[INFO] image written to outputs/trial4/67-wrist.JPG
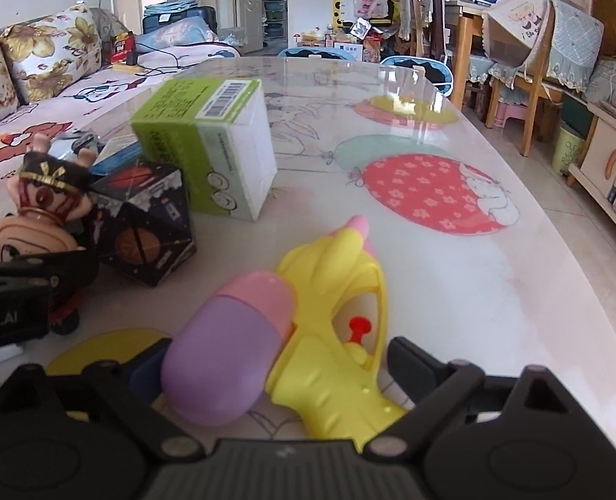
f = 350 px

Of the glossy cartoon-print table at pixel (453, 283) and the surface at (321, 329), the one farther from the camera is the glossy cartoon-print table at pixel (453, 283).
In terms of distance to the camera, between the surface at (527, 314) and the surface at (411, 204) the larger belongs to the surface at (411, 204).
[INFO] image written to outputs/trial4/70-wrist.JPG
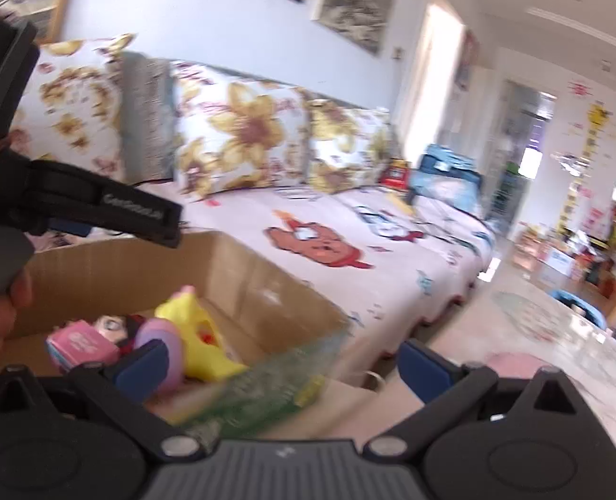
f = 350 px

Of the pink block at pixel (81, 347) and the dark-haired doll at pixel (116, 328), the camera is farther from the dark-haired doll.
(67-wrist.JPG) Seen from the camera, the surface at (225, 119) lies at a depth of 0.172 m.
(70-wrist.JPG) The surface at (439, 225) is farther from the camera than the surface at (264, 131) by 0.503 m.
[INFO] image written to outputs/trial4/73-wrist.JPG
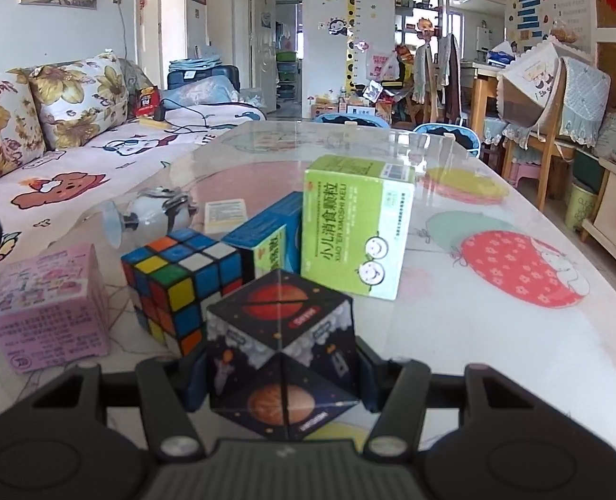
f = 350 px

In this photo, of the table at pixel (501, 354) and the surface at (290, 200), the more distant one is the surface at (290, 200).
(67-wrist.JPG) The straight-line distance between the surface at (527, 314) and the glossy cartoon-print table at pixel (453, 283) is 0.050 m.
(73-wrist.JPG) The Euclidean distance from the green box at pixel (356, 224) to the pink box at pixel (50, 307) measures 0.184 m.
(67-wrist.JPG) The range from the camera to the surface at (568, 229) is 1.079 m.
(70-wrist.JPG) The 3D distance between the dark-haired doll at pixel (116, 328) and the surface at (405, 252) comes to 0.880 m.
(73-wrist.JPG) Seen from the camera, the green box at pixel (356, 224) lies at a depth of 0.218 m.
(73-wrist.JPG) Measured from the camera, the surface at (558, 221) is 1.562 m away.
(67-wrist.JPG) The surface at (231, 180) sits 0.204 m from the camera.
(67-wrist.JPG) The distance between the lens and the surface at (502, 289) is 0.191 m.
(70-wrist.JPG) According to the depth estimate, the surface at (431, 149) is 1.946 m from the camera.
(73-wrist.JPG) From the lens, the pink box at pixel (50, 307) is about 0.147 m away.
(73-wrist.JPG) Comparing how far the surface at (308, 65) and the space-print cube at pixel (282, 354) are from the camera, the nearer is the space-print cube at pixel (282, 354).
